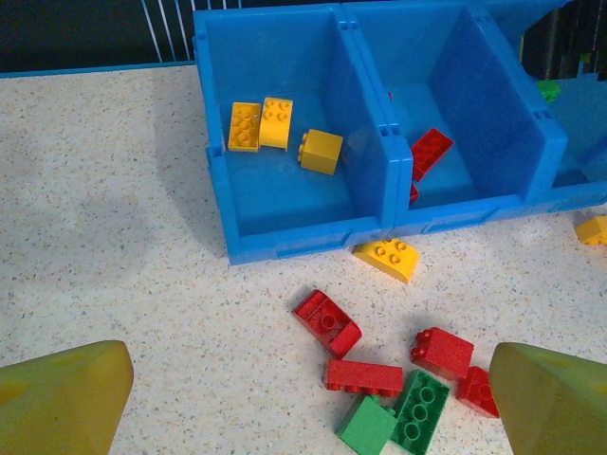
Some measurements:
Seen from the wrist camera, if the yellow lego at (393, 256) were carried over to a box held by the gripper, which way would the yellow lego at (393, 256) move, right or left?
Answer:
left
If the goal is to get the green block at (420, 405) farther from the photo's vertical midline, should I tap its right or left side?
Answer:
left
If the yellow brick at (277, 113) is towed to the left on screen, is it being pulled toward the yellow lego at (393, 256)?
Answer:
no
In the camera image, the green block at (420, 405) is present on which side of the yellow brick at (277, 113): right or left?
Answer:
right
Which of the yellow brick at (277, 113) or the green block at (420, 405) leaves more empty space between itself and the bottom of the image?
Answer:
the yellow brick
